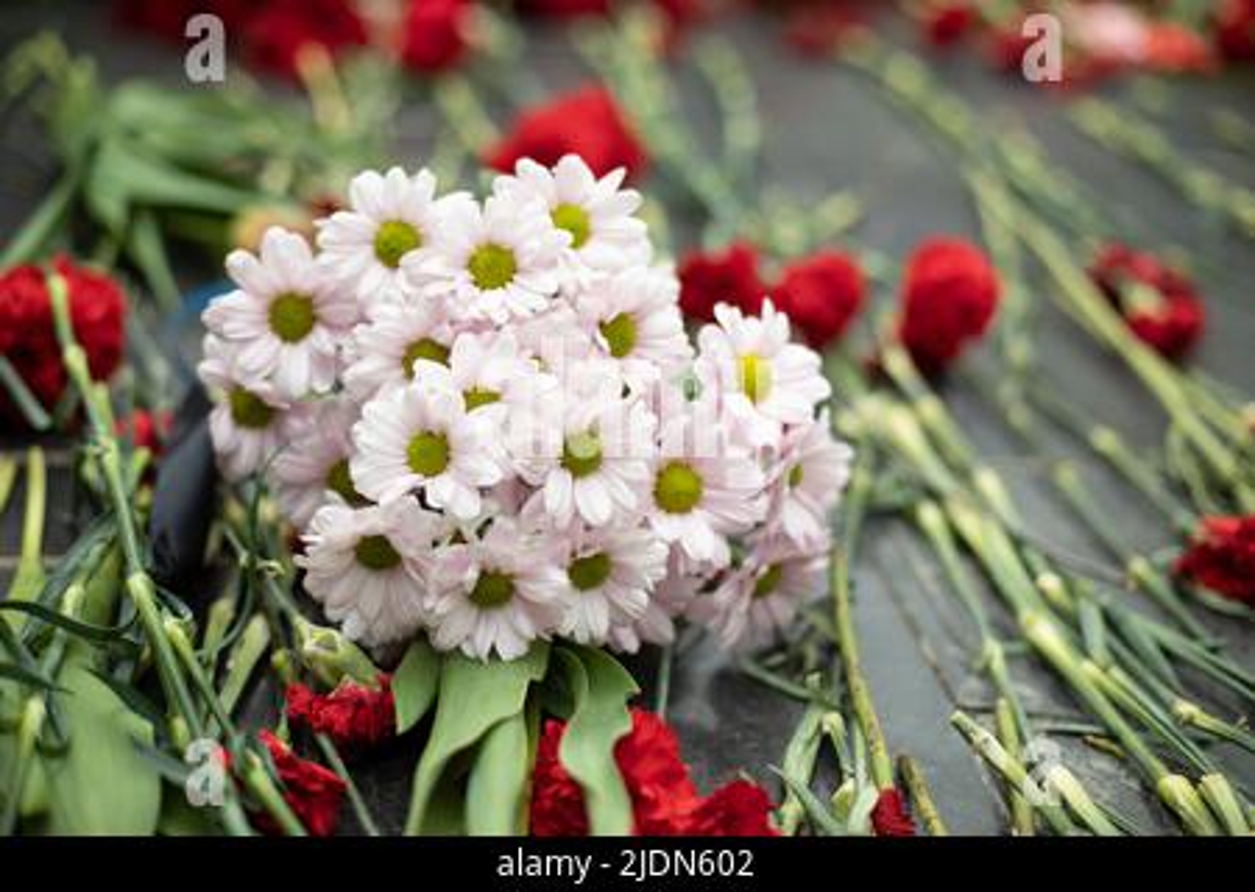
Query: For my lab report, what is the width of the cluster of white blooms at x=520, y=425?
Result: ~22.6 cm.
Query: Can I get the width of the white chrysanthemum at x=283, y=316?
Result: ~6.0 cm.
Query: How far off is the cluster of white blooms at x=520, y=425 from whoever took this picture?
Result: ~72.1 cm.
